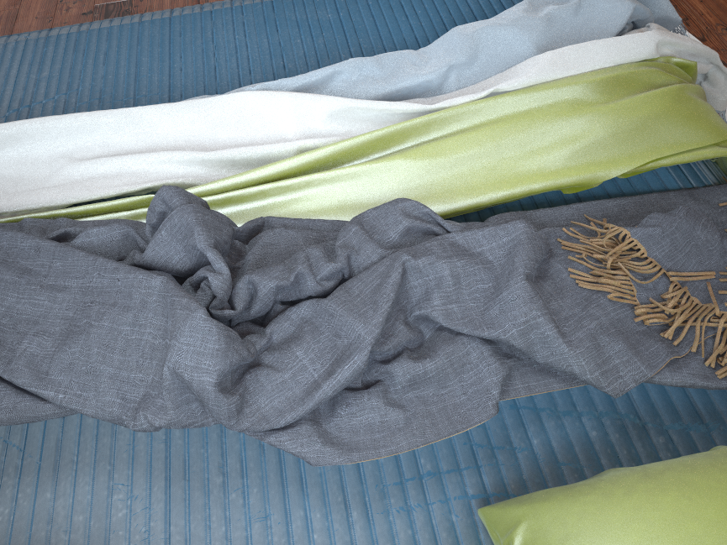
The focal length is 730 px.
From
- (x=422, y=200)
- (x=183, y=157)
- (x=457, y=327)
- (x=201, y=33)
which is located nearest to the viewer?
(x=457, y=327)

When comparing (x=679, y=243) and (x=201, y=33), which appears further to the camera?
(x=201, y=33)

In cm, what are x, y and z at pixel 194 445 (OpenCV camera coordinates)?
(-24, 24, 110)

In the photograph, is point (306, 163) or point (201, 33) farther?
point (201, 33)

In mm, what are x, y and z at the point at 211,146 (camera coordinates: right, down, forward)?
(-303, -248, 1432)

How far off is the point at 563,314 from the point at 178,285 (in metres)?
0.54

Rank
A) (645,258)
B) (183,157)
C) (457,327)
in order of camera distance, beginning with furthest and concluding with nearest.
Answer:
(183,157), (645,258), (457,327)

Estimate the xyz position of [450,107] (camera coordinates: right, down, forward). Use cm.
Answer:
(17, -32, 141)

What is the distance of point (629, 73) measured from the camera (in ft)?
4.58

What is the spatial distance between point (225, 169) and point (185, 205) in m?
0.32

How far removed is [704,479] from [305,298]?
56 cm

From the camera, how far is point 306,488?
1061 mm

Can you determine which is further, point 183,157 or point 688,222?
point 183,157

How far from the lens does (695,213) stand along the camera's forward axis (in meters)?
1.19

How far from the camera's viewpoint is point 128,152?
1.43 m

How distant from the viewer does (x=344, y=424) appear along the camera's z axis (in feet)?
3.34

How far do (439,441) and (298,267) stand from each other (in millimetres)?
311

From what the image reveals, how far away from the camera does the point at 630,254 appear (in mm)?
1162

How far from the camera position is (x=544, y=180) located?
1268 mm

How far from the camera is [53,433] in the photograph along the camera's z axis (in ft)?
3.70

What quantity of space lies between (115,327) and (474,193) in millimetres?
619

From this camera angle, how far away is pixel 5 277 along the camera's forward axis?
1.12m

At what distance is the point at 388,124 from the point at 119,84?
2.17 feet
